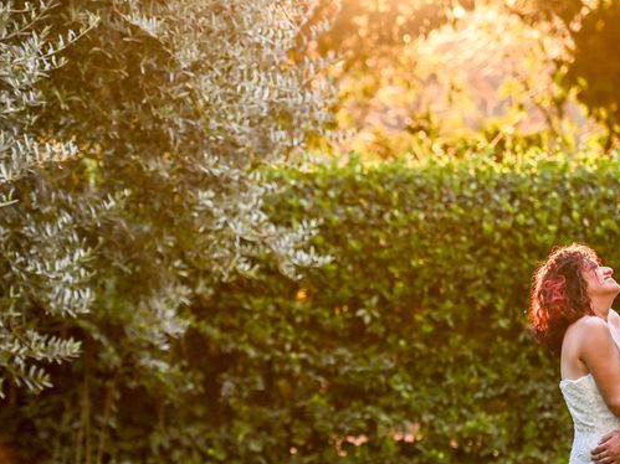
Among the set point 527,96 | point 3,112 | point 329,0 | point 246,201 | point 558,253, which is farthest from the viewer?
point 527,96

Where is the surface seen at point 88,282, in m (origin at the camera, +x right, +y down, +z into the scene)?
(-1.50, 0.34, 15.53)

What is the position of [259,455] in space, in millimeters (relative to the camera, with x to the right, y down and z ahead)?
(-396, 1743, 17807)

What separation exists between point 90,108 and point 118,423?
4.01 metres

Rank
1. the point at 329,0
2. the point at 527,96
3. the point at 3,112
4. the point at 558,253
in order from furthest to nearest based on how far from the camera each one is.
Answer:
the point at 527,96 > the point at 329,0 > the point at 3,112 > the point at 558,253

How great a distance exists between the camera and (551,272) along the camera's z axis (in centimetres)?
1062

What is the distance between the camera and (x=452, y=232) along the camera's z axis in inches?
709

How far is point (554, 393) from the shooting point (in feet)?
59.7

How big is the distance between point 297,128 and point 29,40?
3.62 meters

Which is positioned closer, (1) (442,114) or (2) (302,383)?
(2) (302,383)

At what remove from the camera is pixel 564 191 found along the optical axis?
18.2 metres

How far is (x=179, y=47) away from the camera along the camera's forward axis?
1414 cm

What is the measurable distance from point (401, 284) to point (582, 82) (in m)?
9.05

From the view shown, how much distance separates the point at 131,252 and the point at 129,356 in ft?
7.19

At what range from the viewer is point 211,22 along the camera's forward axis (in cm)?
1454

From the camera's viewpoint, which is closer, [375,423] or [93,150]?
[93,150]

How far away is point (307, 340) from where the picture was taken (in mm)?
17907

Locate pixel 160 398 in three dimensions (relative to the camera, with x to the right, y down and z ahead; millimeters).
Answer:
(-1147, 1286, 17624)

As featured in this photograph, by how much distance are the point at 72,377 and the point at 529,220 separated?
3.77 metres

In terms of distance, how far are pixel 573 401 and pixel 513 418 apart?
26.0 feet

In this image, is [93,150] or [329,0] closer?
[93,150]

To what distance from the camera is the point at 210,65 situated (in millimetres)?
14627

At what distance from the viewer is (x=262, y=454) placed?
17.9 metres
